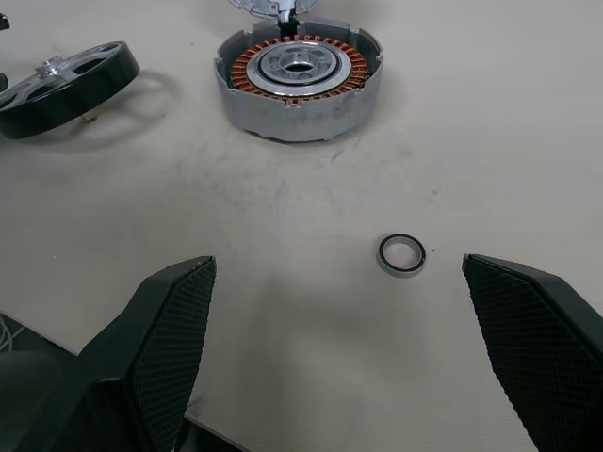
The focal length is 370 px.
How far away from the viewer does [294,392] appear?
0.123 meters

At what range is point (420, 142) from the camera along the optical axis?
0.197 meters

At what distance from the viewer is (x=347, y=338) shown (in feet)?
0.437

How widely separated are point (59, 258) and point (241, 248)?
0.255 feet

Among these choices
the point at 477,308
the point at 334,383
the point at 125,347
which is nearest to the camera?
the point at 125,347

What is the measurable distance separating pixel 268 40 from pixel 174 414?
218 millimetres

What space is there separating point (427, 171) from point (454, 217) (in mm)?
30

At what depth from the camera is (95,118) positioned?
0.711 ft

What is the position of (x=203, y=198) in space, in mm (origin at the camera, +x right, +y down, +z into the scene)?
(-44, -13, 177)

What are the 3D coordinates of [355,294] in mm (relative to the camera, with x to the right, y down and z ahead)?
(23, 26, 144)

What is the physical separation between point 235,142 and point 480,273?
0.145 m

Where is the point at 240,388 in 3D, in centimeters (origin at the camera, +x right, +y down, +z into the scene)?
(-1.9, 5.4, 12.3)

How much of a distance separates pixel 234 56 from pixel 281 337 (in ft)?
0.532

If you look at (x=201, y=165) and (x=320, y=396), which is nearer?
(x=320, y=396)

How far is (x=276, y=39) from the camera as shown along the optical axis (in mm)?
226

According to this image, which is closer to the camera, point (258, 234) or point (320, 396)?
point (320, 396)

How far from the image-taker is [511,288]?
81 millimetres

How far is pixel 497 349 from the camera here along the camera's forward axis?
0.087m

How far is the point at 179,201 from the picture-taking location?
0.576 feet

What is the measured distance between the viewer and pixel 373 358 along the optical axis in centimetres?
12.8

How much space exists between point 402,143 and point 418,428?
13.8 centimetres

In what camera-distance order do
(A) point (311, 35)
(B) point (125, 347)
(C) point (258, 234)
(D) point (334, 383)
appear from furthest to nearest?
(A) point (311, 35) > (C) point (258, 234) > (D) point (334, 383) > (B) point (125, 347)

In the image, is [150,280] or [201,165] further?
[201,165]
